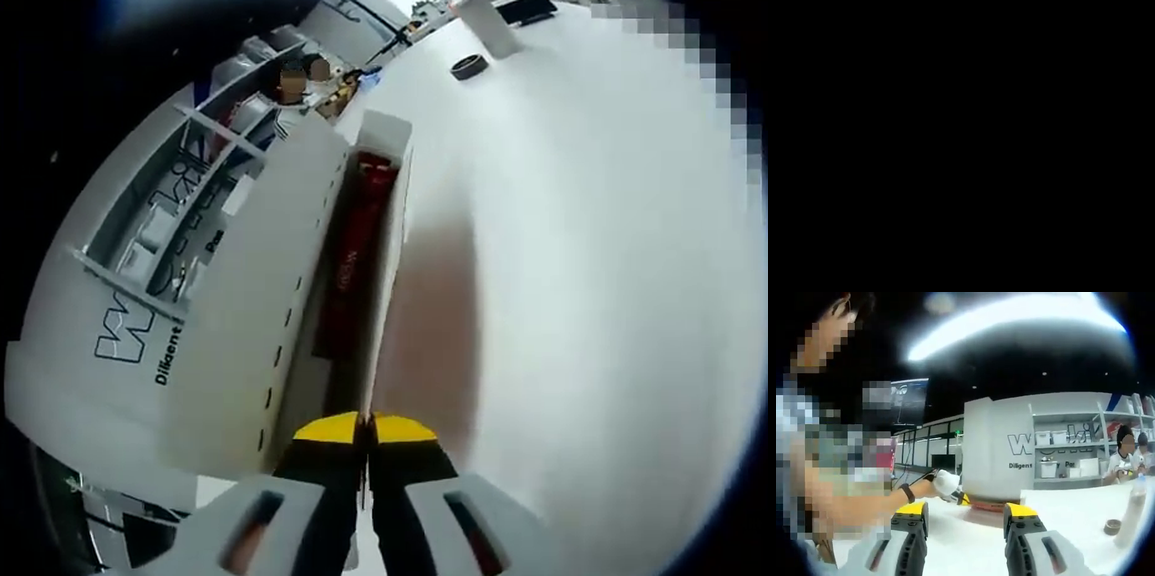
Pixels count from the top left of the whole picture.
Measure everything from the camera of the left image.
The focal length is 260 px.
**Report the depth value at point (189, 171).
(A) 410.4 cm
(B) 192.5 cm**
B

**What is the true 3D distance from point (574, 283) to point (387, 423)?
(A) 3.1 cm
(B) 6.5 cm
(C) 13.9 cm
(D) 1.4 cm**
C

**Tell me the distance from the camera to point (387, 423).
(A) 28.2 cm
(B) 16.3 cm
(C) 9.4 cm**
C

**Tell me the distance from the viewpoint to point (541, 175).
(A) 18.4 cm
(B) 38.7 cm**
A

**What's the camera's distance to point (554, 421)?
(A) 23.8 cm
(B) 11.0 cm**
B

